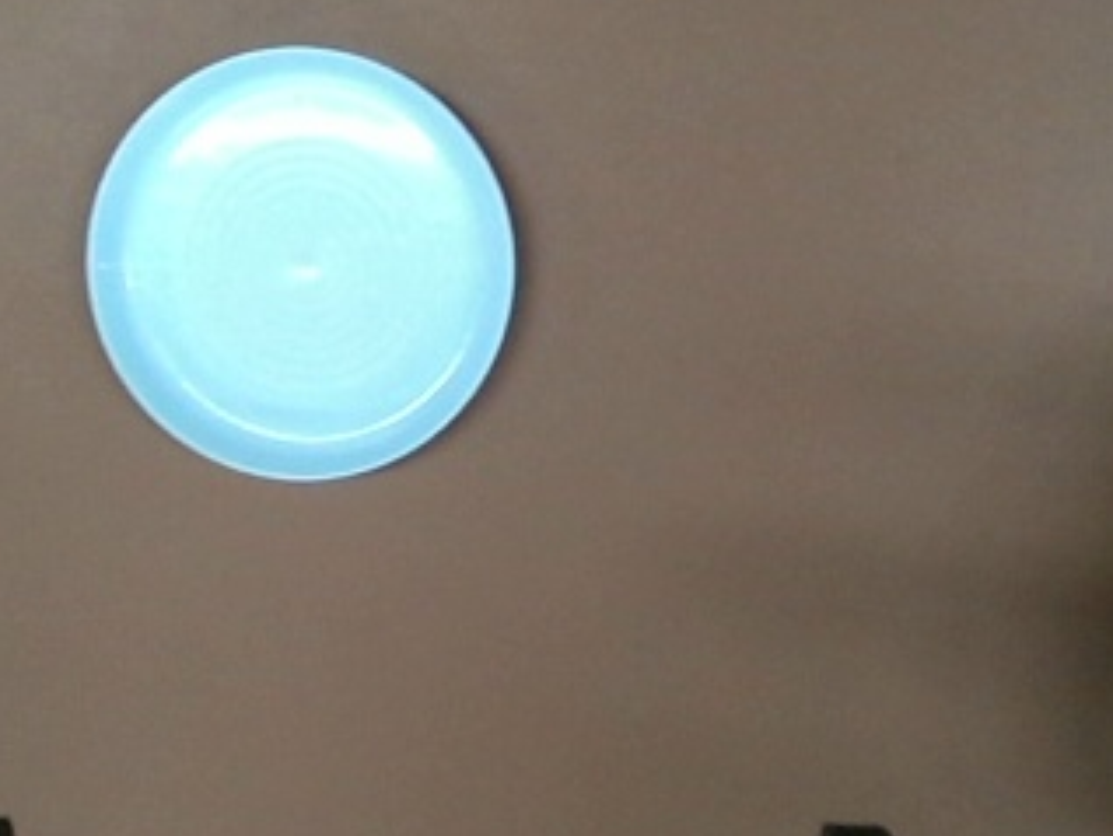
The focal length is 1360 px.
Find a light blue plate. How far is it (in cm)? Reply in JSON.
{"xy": [299, 236], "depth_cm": 59.1}
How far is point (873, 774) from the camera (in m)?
0.610
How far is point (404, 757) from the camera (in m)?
0.626
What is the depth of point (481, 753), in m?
0.623
